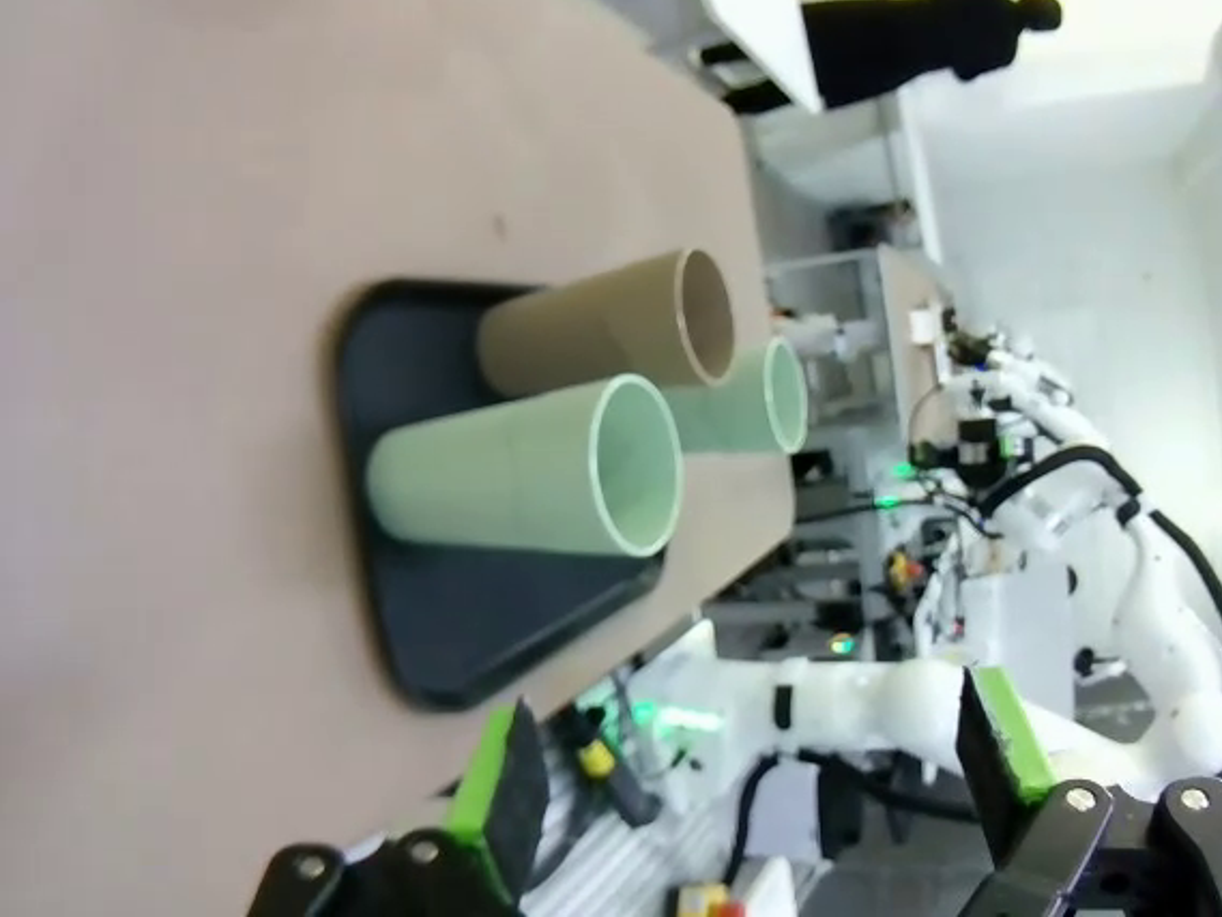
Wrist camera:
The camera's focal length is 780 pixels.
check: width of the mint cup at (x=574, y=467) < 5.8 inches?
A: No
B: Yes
B
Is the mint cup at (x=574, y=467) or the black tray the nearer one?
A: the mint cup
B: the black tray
A
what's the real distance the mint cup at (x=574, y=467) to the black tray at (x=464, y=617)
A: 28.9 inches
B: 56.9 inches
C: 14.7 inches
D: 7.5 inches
D
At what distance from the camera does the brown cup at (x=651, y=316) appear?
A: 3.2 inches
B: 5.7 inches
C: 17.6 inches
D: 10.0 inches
C
